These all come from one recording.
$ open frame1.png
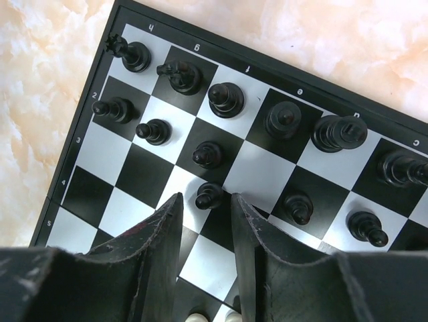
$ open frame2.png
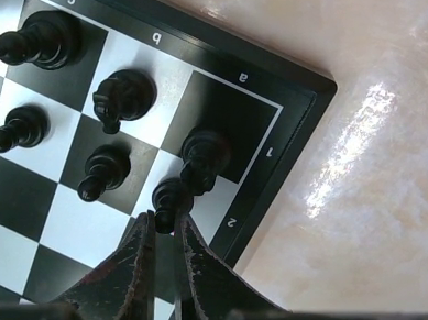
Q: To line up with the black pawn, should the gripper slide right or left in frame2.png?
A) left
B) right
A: A
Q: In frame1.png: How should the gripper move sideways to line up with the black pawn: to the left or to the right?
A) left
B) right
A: B
